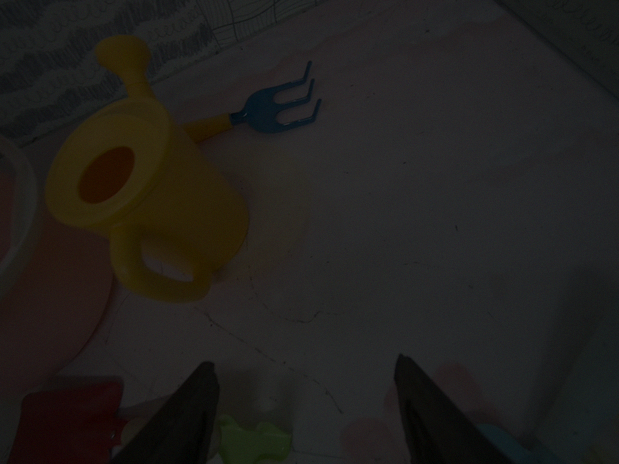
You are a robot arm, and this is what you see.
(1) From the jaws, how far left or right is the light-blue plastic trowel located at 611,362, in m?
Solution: right by 0.172 m
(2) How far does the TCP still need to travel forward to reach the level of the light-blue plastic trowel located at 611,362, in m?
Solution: 0.037 m
